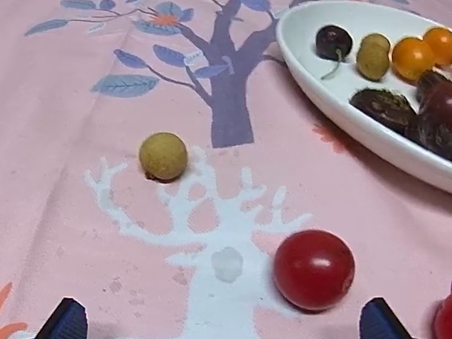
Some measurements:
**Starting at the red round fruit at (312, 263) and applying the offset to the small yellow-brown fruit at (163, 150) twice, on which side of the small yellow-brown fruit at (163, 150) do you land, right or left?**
Left

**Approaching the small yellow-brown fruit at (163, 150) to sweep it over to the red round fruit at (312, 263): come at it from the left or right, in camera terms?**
Left

